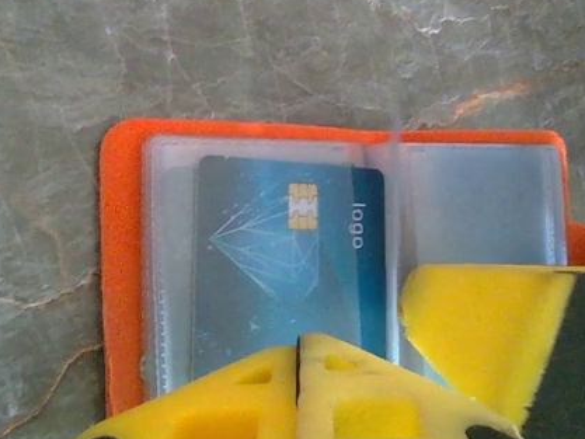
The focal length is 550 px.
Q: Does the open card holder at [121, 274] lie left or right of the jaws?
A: left
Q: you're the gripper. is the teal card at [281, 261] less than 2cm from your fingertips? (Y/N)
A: N
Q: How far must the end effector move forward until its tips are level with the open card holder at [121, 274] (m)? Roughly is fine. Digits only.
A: 0.02
